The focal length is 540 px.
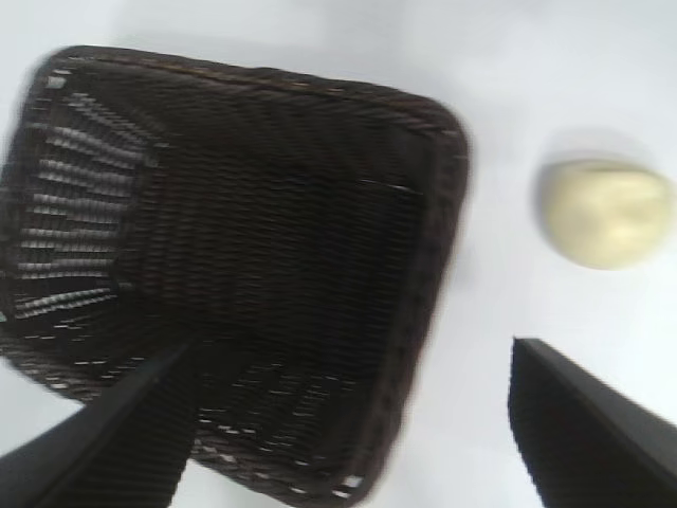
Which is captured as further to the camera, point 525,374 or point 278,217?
point 278,217

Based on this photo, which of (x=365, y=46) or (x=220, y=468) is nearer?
(x=220, y=468)

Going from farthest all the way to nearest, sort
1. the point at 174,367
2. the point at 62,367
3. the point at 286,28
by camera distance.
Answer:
the point at 286,28 → the point at 62,367 → the point at 174,367

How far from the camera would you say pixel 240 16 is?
411mm

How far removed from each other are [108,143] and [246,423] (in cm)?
22.6

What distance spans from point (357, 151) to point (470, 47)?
0.109 meters

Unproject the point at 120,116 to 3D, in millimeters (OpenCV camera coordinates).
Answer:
(-153, -86, 377)

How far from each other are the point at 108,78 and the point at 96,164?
74mm

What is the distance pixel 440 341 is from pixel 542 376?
0.736ft

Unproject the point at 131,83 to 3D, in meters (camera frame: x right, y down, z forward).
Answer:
(-0.126, -0.095, 0.326)

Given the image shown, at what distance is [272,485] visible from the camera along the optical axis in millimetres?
250

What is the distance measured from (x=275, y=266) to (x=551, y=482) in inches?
10.82

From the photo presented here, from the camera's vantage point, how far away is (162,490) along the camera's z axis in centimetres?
10.2

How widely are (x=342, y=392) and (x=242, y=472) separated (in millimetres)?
76

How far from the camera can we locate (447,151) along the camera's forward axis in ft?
0.744

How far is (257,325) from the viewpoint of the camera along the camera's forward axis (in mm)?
359

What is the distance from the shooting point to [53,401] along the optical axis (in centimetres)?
40.6

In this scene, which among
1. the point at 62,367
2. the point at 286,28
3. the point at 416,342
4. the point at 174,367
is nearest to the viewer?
the point at 174,367

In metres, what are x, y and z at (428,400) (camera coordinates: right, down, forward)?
(0.051, 0.093, 0.321)

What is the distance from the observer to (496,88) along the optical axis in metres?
0.334

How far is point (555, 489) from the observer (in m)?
0.100

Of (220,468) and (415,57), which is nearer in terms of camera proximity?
(220,468)

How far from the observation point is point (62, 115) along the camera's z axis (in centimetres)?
35.2
